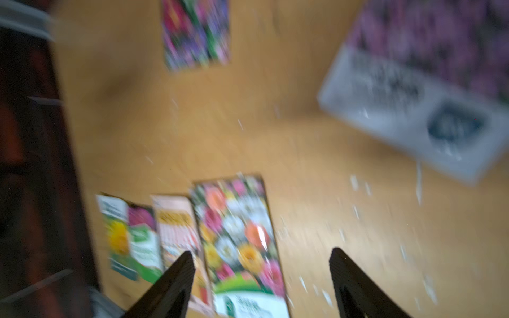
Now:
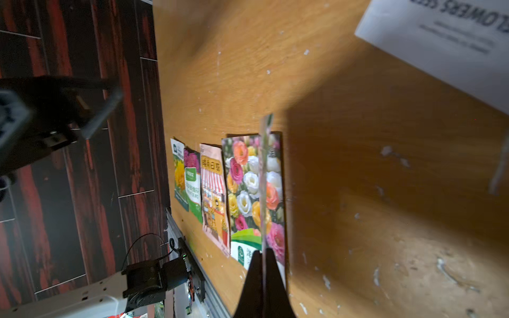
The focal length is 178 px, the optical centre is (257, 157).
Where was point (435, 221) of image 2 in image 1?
[395, 222]
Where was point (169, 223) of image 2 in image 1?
[100, 306]
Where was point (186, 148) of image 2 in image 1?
[127, 203]
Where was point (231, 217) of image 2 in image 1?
[211, 269]
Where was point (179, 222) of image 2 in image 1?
[119, 298]
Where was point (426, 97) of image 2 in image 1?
[372, 142]
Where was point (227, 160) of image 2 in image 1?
[197, 208]
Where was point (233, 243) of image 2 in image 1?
[217, 296]
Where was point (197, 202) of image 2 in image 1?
[153, 264]
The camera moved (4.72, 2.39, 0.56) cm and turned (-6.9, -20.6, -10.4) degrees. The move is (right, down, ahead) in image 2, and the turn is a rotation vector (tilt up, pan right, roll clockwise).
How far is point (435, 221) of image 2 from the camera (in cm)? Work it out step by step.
Same point in image 1: (395, 222)
Lens distortion: small
Without the rotation = (395, 222) rotated by (6.9, 20.6, 10.4) degrees = (508, 262)
Disparity in x = 508 − 435 = 73 px
Pixels from centre = 508 − 257 = 251 px
Depth = (focal length × move right − pixels from centre × move ahead) ÷ disparity = (178 × 4.72 − 251 × 0.56) ÷ 73 = (840.16 − 140.56) ÷ 73 = 699.6 ÷ 73 = 9.6 cm
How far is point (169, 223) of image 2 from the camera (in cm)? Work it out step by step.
Same point in image 1: (100, 306)
Lens distortion: small, but non-square pixels can throw off triangulation
Depth by eye ≈ 71.4 cm
